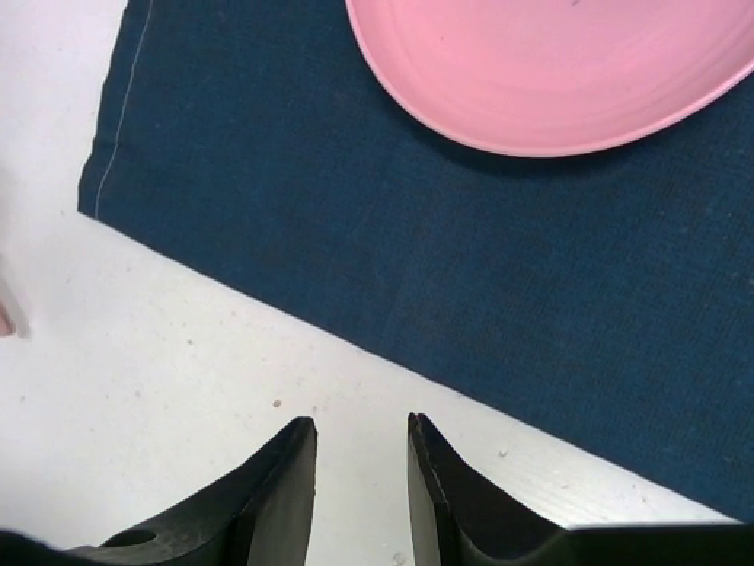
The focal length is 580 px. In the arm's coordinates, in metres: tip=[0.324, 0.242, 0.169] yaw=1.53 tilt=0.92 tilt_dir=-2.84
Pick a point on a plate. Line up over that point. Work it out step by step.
Plate: at (582, 74)
Where the gripper would land: (487, 385)
Gap right in the image ≈ 0.046 m
Gap up in the image ≈ 0.134 m
Image right, in the arm's axes = (cos(yaw), sin(yaw)) = (cos(1.53), sin(1.53)) = (0.041, 0.999)
Image up, in the arm's axes = (-sin(yaw), cos(yaw)) = (-0.999, 0.041)
Move = gap right * image right + gap up * image up = 0.046 * (0.041, 0.999) + 0.134 * (-0.999, 0.041) = (-0.132, 0.051) m
Target = tip + move = (0.324, 0.242) + (-0.132, 0.051) = (0.192, 0.293) m
Length of the move = sqrt((-0.132)^2 + 0.051^2) = 0.142 m
Lined up already (within 0.02 m)? 0.142 >= 0.02, so no
